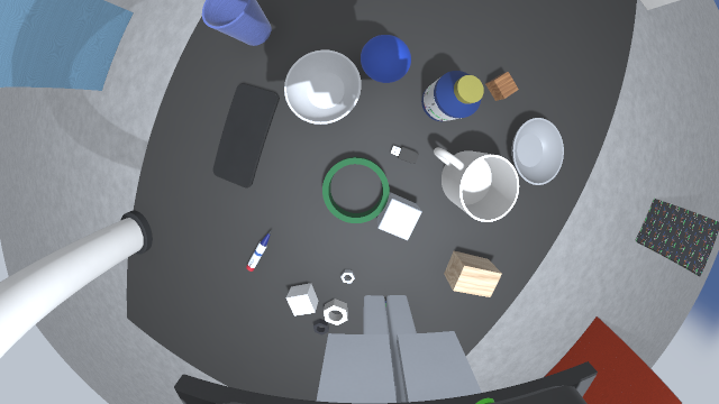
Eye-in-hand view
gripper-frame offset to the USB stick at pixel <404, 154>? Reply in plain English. Estimate: 5.0cm right, 5.6cm up and 28.1cm forward.
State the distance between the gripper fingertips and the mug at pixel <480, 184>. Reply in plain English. Around 33.4cm to the mug at pixel <480, 184>.
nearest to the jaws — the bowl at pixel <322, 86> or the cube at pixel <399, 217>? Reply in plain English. The cube, it's closer.
